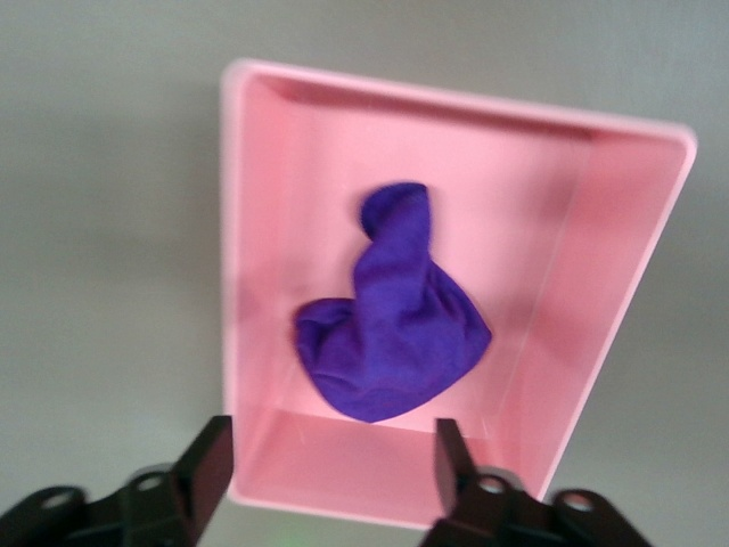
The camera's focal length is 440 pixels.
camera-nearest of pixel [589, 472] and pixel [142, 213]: pixel [142, 213]
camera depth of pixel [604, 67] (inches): 11.7
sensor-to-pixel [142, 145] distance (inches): 13.2
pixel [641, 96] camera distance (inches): 12.0
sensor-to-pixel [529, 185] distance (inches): 13.2
